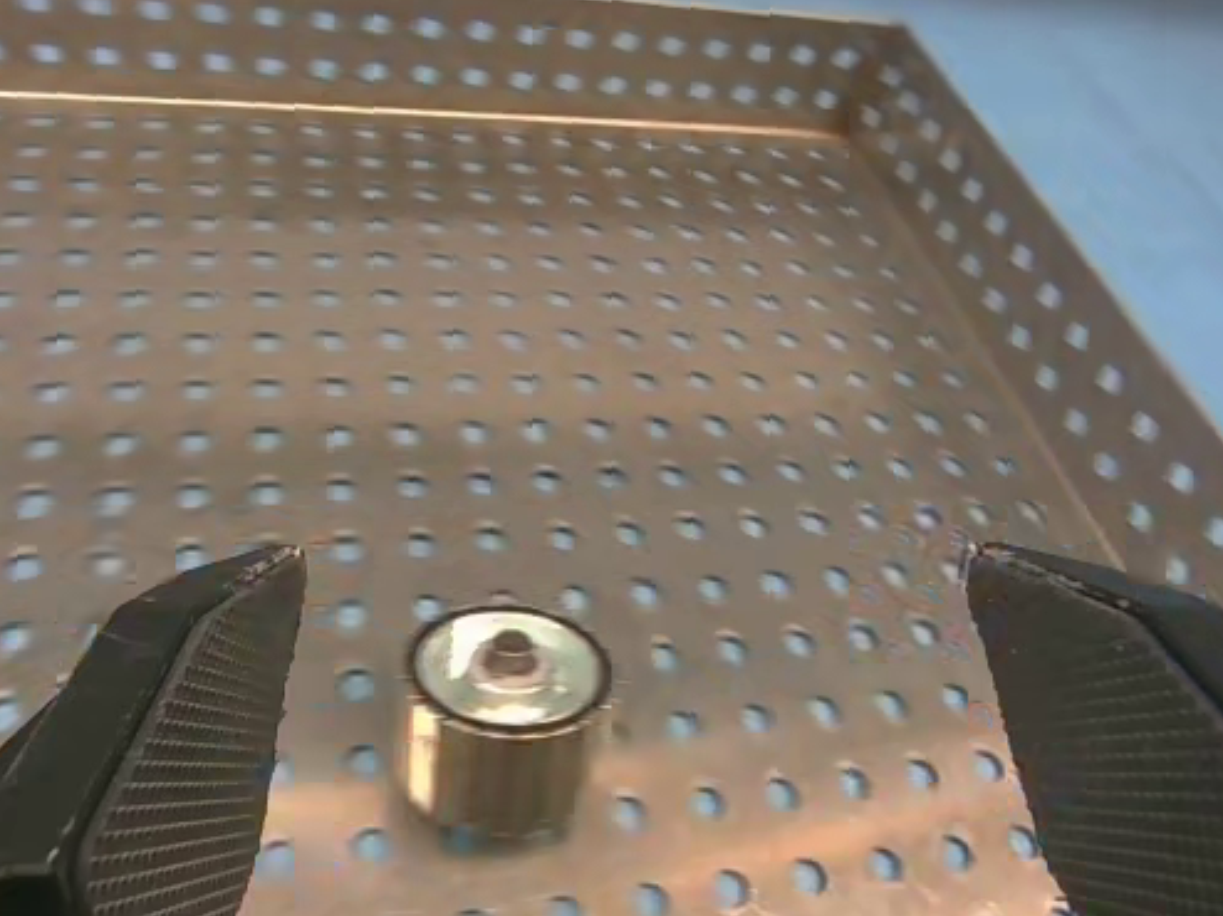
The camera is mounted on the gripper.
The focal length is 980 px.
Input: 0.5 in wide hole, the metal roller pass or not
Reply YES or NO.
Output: NO
